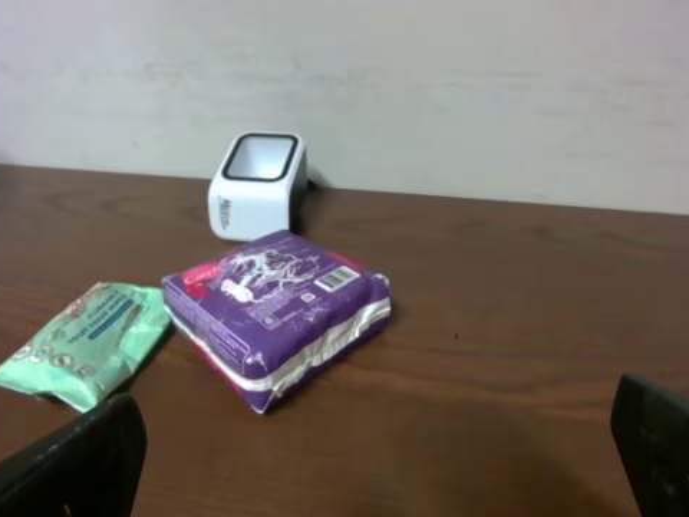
(1) If I pad the canvas so the mint-green packet seen at column 88, row 349 ends up centred, which side needs the extra padding, right or left?
Solution: left
(2) From the camera's view, which side of the purple pack should you push, right or left, to slide it away from the mint-green packet seen at column 88, row 349?
Solution: left
(3) In the camera's view, shifting the gripper which way, left or right, would narrow the sideways gap to the white barcode scanner?
Solution: left
(4) Plotting raw top-origin pixel (x, y) centers on a standard y-up chart, which point sits nearer the chart's top, the white barcode scanner or the mint-green packet seen at column 88, row 349?
Solution: the mint-green packet
(5) Suppose the photo is turned upside down. Does the white barcode scanner end up nearer the bottom than the mint-green packet seen at column 88, row 349?
Solution: yes
